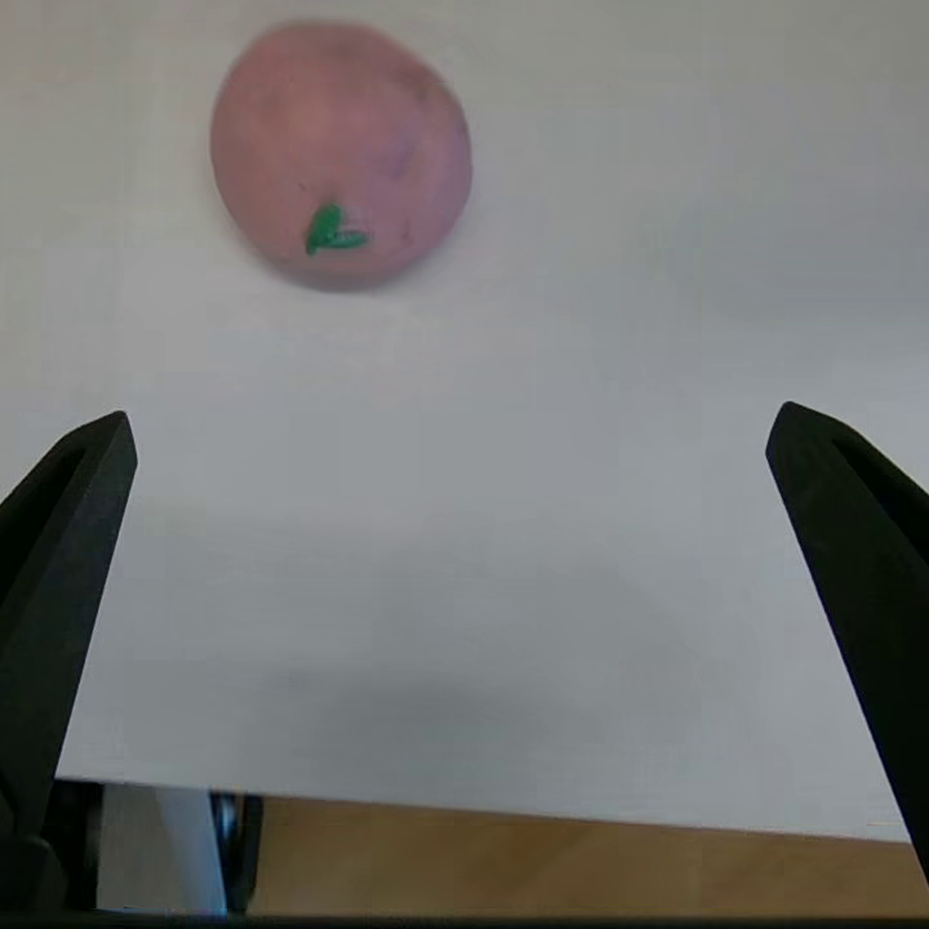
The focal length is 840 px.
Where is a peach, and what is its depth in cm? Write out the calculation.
Location: (339, 156)
Opposite edges: (230, 71), (445, 240)
Span in pixels = √((445 − 230)² + (240 − 71)²) = 273 px
Real span ≈ 7.9 cm
Depth = focal length × real span / span in pixels = 840 × 7.9 / 273 = 24.3 cm
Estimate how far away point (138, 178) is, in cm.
26.9
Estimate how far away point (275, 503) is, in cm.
27.7
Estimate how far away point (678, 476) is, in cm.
28.8
